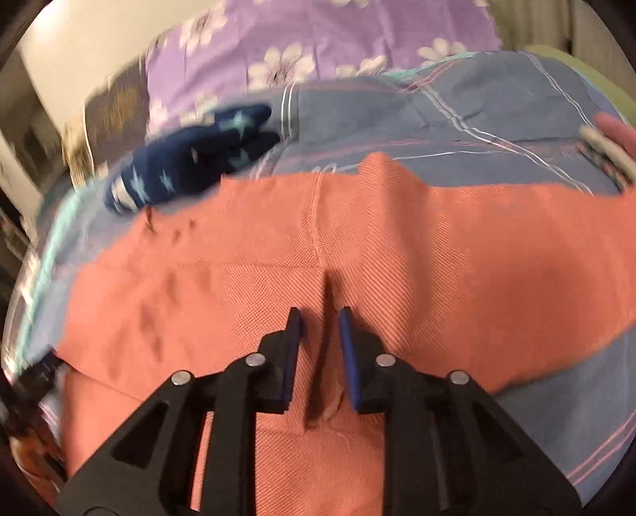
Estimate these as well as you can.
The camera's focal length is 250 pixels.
How far back from the lens is the spot at pixel (441, 364)? Measure in centimeters. Leave out the unit. 8.9
The spot at pixel (380, 301) and the spot at pixel (497, 181): which is further from the camera? spot at pixel (497, 181)
Depth-wise, which is further back, the garment at (398, 246) or the spot at pixel (326, 95)? spot at pixel (326, 95)
What distance separates the spot at pixel (210, 395) from the camera? Measure in centimeters. Leave out the unit. 6.2
Tell which is farther away: the spot at pixel (518, 186) or the spot at pixel (138, 258). spot at pixel (138, 258)
